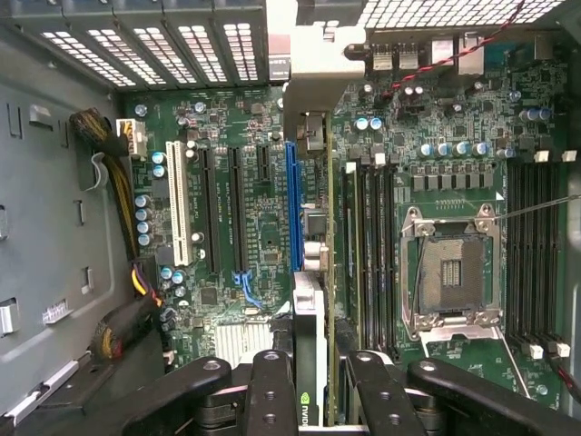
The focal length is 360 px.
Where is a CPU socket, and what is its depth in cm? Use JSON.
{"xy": [449, 267], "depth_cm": 26.7}
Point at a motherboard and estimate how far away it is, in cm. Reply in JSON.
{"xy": [246, 228], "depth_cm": 26.1}
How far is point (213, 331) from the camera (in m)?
0.27
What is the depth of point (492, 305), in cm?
27.2
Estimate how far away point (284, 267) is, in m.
0.26
